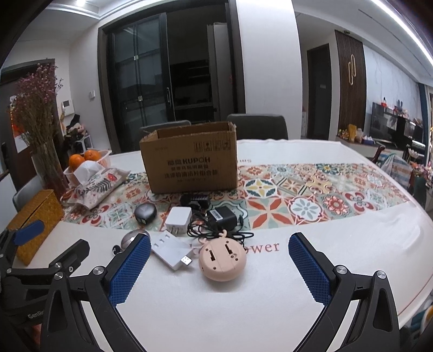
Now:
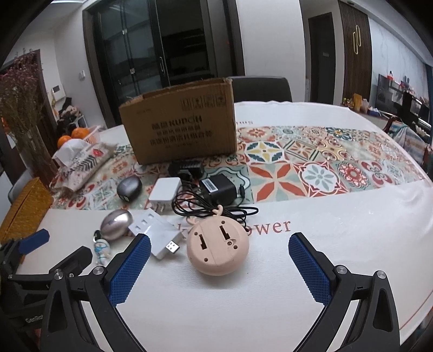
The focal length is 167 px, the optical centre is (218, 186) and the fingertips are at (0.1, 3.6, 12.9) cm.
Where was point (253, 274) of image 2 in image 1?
[250, 282]
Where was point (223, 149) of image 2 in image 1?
[226, 185]
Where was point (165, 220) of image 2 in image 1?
[179, 240]
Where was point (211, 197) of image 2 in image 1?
[217, 224]
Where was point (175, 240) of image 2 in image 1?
[188, 255]
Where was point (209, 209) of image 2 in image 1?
[216, 233]
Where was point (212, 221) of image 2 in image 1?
[219, 241]
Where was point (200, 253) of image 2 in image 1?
[210, 263]
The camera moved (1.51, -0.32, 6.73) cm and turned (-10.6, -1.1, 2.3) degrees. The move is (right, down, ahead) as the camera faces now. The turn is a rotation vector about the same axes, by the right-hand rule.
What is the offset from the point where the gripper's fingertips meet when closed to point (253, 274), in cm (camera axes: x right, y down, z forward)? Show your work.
Same point in image 1: (250, 282)
Lens distortion: too large to triangulate
Depth ≈ 16.7 cm
Right of the camera ≈ 3.9 cm
Down from the camera ≈ 10.0 cm
Offset = (right, down, depth) - fingertips = (3.9, 10.0, 16.7) - (0.1, 3.6, 12.9) = (3.8, 6.4, 3.8) cm
Would closing now pinch that exact spot? no
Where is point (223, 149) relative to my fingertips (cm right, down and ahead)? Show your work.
Same point in image 1: (226, 185)
Lens distortion: small
Without the rotation = (226, 185) rotated by (10.6, 1.1, -2.3) degrees = (229, 153)
Disparity in x = 229 - 223 = 6 px, too small to triangulate
Depth ≈ 33.7 cm
Right of the camera = (x - centre x) × depth / focal length = (223 - 218) × 33.7 / 167 = 1.0 cm
Down from the camera = (y - centre y) × depth / focal length = (149 - 186) × 33.7 / 167 = -7.5 cm
Offset = (right, down, depth) - fingertips = (1.0, -7.5, 33.7) - (0.1, 3.6, 12.9) = (0.9, -11.1, 20.8) cm
Would closing now pinch that exact spot? no
